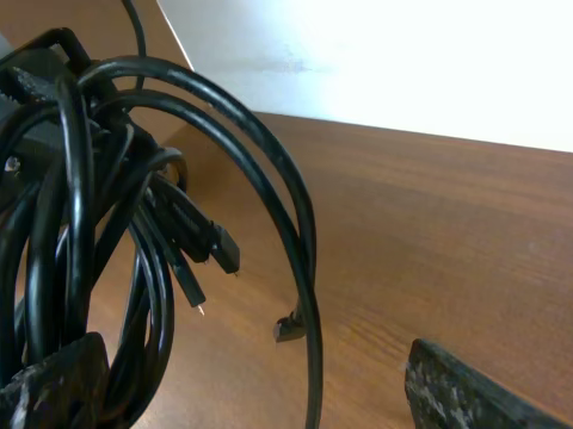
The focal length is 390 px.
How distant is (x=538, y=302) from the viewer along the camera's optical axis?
46.1cm

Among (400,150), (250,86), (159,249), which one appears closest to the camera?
(159,249)

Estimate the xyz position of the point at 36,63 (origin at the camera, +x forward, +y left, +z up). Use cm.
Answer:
(16.1, 10.9, 6.6)

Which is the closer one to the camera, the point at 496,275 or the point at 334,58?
the point at 496,275

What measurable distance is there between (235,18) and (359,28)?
31.3 cm

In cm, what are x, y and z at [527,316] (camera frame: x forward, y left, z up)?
(45.3, -27.0, -11.5)

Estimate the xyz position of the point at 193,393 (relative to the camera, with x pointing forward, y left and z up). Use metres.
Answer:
(0.498, 0.121, -0.235)

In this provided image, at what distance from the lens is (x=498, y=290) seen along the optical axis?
485 millimetres

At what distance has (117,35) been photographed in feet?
2.978

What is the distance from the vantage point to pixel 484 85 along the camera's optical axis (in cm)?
61.9

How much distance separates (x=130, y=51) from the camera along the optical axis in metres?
0.940

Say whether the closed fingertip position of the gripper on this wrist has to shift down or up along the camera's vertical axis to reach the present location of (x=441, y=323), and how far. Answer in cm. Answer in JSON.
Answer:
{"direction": "down", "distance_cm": 9.6}

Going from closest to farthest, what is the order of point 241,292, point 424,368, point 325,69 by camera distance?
point 424,368, point 241,292, point 325,69

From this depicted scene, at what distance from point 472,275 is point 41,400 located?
0.527m

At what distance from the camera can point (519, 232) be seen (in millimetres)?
534

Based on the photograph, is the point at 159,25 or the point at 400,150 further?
the point at 159,25

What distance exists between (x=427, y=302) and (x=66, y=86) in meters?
0.484

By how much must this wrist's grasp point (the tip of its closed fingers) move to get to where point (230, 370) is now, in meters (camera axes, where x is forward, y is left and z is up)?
(0.414, 0.067, -0.172)

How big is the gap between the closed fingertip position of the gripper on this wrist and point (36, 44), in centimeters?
18.2

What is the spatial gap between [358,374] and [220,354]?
0.624 ft

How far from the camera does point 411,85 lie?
0.696m

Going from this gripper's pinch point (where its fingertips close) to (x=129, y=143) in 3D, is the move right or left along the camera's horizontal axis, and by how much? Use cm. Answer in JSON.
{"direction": "left", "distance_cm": 4.9}

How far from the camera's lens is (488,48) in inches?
22.76

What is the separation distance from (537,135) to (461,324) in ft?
1.138

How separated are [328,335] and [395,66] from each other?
1.561ft

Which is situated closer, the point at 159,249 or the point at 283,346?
the point at 159,249

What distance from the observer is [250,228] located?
70.2cm
